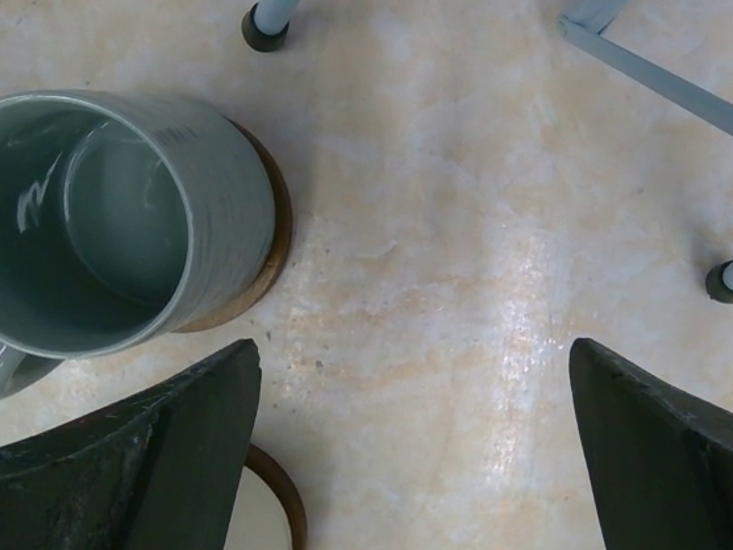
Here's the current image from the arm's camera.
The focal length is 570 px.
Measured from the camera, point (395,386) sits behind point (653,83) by 0.109 m.
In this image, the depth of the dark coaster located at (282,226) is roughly 0.280 m.
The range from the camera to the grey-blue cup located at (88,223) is 0.279 m.
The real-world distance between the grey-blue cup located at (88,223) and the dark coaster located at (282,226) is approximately 0.088 m.
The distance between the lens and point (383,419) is 0.295 m.
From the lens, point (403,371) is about 0.291 m away.
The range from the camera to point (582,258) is 0.273 m.
